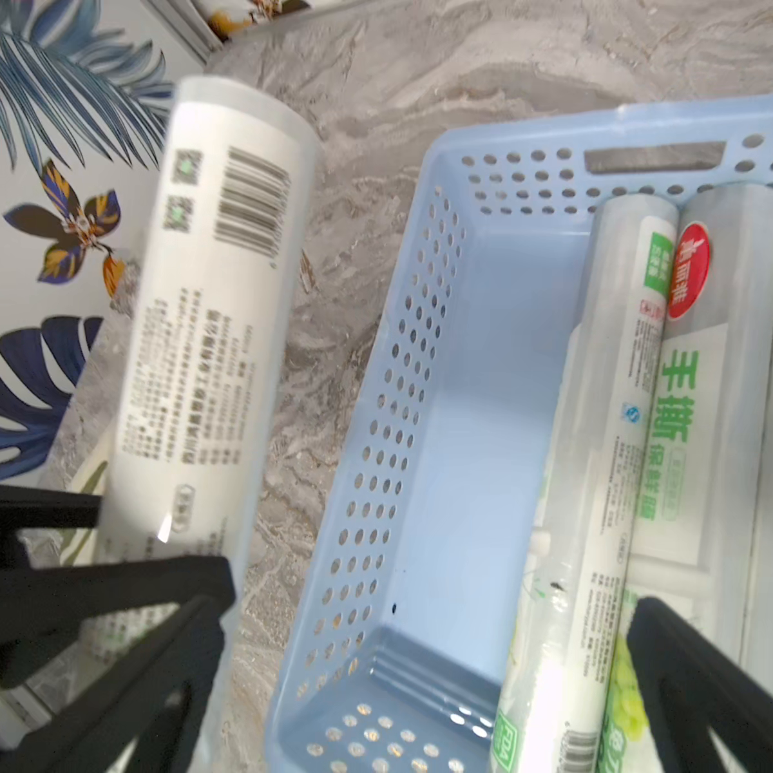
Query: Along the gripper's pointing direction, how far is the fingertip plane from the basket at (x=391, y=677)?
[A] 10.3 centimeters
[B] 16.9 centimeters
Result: [A]
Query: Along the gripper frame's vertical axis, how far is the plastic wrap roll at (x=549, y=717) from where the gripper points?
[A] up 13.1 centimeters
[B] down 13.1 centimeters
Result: [B]
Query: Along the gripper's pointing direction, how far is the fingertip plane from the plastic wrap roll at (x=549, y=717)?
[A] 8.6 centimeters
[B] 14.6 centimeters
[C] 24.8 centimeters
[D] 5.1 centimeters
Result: [D]
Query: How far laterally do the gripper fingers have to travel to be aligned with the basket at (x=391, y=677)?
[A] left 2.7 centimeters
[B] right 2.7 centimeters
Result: [A]
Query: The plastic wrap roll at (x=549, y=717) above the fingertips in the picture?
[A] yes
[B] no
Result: [B]
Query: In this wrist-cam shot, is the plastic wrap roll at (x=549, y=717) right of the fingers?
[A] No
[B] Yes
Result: [B]
